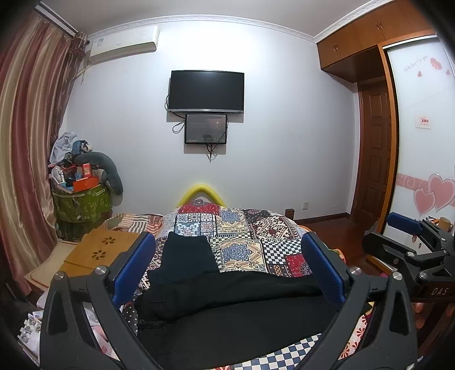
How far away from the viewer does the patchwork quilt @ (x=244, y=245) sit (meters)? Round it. 0.68
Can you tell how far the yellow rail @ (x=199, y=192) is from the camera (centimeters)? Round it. 174
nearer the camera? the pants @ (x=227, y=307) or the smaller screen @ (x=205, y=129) pants
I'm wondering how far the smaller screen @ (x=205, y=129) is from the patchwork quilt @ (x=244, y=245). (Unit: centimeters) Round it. 120
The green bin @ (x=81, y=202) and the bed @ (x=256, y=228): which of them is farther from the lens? green bin
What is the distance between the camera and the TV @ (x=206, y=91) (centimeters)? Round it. 150
